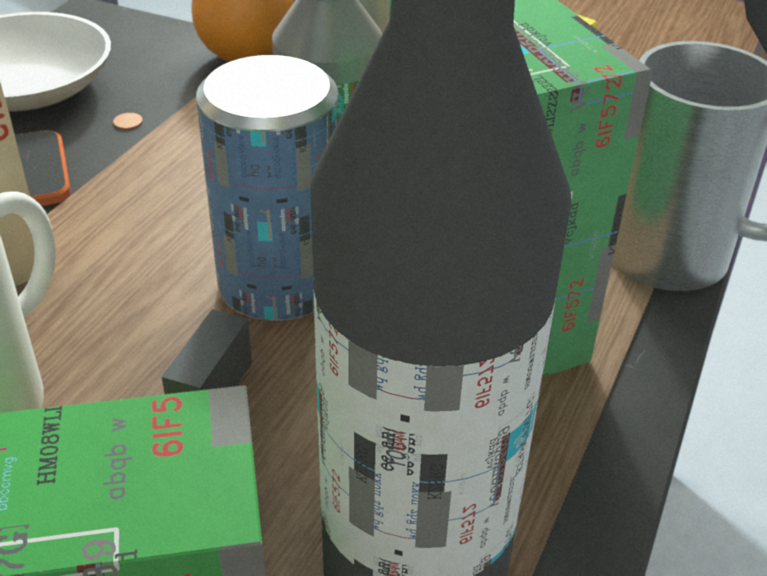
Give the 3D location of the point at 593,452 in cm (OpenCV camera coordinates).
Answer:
(9.7, 7.6, 46.1)

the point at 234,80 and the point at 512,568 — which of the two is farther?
the point at 234,80

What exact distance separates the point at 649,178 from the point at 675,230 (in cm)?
3.1

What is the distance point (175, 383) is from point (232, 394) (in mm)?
66

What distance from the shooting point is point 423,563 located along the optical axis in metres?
0.348

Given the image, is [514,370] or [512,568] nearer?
[514,370]

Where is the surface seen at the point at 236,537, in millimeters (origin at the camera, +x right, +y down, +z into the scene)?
(-50, 85, 341)

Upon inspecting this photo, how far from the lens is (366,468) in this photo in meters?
0.324

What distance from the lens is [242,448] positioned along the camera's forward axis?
37.1 cm

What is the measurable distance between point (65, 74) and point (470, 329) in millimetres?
530

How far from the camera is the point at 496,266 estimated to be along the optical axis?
0.266 metres

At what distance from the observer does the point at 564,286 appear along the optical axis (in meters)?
0.458

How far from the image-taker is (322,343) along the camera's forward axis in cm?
31.2

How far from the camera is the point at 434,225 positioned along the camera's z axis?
0.260 meters

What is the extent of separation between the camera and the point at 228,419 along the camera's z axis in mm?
382

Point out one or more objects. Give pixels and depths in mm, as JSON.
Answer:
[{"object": "can", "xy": [264, 179], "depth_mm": 460}]

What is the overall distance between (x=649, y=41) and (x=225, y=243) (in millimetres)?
436

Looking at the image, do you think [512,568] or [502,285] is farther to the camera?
[512,568]
